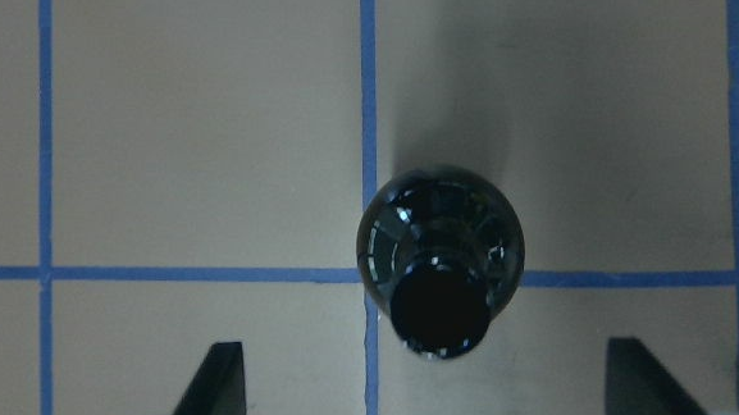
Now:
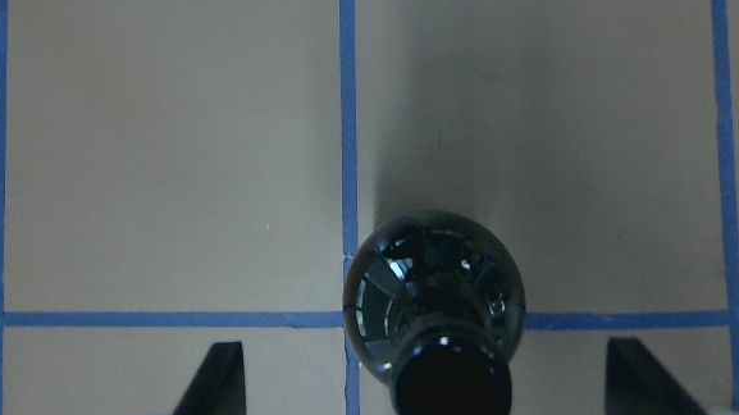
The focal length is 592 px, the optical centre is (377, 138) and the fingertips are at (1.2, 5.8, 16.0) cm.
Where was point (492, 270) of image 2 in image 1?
[493, 220]
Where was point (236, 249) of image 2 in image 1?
[263, 209]
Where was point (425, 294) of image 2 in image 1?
[427, 235]
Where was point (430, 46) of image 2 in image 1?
[448, 15]
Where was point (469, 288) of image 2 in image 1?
[470, 234]
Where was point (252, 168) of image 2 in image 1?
[278, 133]
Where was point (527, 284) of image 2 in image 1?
[531, 239]
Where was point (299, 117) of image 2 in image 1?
[321, 84]
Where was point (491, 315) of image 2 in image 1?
[489, 259]
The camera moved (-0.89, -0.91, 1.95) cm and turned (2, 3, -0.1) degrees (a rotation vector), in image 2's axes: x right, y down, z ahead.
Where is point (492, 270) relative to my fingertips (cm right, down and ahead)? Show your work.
Match in image 1: (493, 220)
Lens distortion: small
Without the rotation = (493, 220) rotated by (-2, -3, 0.1) degrees = (461, 241)
Parallax in x = 461 - 492 = -31 px
Pixels from centre = 461 - 377 = 84 px
Depth = (focal length * move right - pixels from centre * move ahead) / parallax = (592 * (-0.89) - 84 * 1.95) / (-31) = (-526.88 - 163.8) / (-31) = -690.68 / (-31) = 22.3 cm
Right of the camera = (x - centre x) * depth / focal length = (492 - 377) * 22.3 / 592 = 4.3 cm
Down from the camera = (y - centre y) * depth / focal length = (270 - 138) * 22.3 / 592 = 5.0 cm
From the fingertips = (right, down, depth) - fingertips = (4.3, 5.0, 22.3) - (1.2, 5.8, 16.0) = (3.1, -0.8, 6.3) cm
Between the fingers? no
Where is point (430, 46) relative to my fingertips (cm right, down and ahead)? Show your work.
Match in image 1: (448, 15)
Lens distortion: small, but the point shifts too little to triangulate reliably
Depth ≈ 38.8 cm
Right of the camera = (x - centre x) * depth / focal length = (430 - 377) * 38.8 / 592 = 3.5 cm
Down from the camera = (y - centre y) * depth / focal length = (46 - 138) * 38.8 / 592 = -6.0 cm
From the fingertips = (right, down, depth) - fingertips = (3.5, -6.0, 38.8) - (1.2, 5.8, 16.0) = (2.3, -11.8, 22.8) cm
Between the fingers? no
